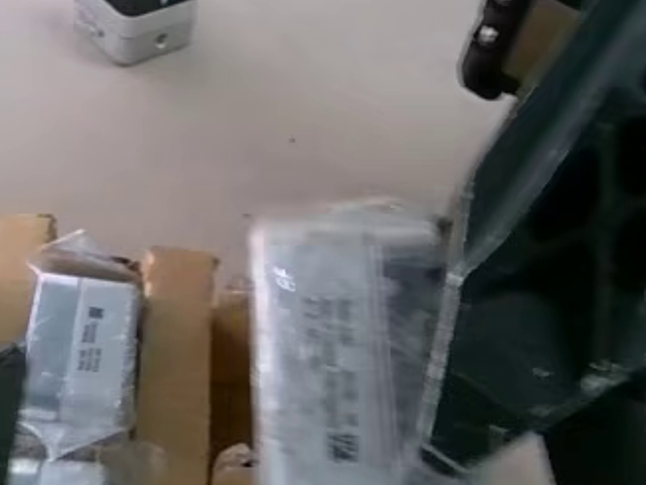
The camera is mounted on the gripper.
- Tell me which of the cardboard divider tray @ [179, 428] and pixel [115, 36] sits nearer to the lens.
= cardboard divider tray @ [179, 428]
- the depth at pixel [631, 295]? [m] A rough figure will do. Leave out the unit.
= 0.08
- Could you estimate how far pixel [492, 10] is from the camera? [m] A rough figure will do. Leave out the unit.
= 0.12
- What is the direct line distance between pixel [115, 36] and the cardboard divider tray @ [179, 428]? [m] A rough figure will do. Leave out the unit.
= 0.17
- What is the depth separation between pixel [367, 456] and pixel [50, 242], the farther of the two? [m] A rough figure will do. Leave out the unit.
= 0.09
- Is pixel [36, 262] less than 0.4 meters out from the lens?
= Yep
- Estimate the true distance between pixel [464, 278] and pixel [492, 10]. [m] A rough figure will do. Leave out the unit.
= 0.05
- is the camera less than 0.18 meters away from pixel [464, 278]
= Yep
